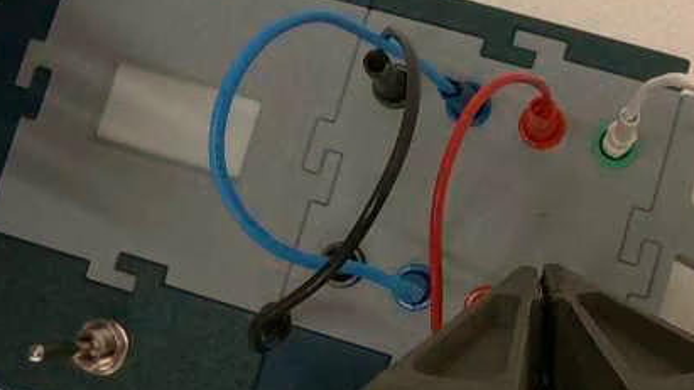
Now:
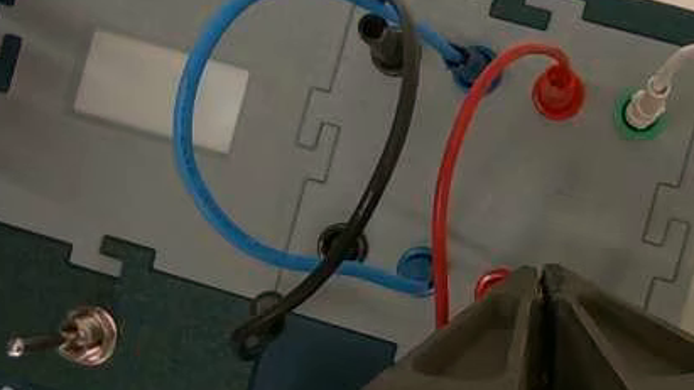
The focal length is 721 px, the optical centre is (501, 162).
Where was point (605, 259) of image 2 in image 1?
[584, 276]
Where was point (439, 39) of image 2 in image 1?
[436, 73]
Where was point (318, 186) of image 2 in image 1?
[321, 208]
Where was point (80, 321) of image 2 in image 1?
[94, 332]
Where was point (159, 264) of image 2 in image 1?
[170, 279]
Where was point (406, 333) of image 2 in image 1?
[401, 344]
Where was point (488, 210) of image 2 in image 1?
[477, 231]
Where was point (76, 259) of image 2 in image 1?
[93, 274]
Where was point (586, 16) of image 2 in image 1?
[568, 56]
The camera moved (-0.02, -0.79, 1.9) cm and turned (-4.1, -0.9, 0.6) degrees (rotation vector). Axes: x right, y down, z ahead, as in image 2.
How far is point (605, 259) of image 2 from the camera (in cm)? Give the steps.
Same point in image 1: (584, 276)
Lens distortion: small
Without the rotation = (584, 276) rotated by (4.1, 0.9, -0.6) degrees = (596, 223)
Parallax in y = 223 - 259 = -36 px
Pixels from centre = 223 - 162 = 61 px
Depth = (focal length · move down - pixels from centre · move ahead) / parallax = (721 · (-0.79) - 61 · 1.9) / (-36) = (-569.59 - 115.9) / (-36) = -685.49 / (-36) = 19.0 cm
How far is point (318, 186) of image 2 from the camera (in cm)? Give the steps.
Same point in image 1: (321, 208)
Lens distortion: small
Without the rotation = (321, 208) rotated by (4.1, 0.9, -0.6) degrees = (334, 158)
Parallax in y = 158 - 186 = -28 px
Pixels from centre = 158 - 162 = -4 px
Depth = (focal length · move down - pixels from centre · move ahead) / parallax = (721 · (-0.79) - (-4) · 1.9) / (-28) = (-569.59 - (-7.6)) / (-28) = -561.99 / (-28) = 20.1 cm
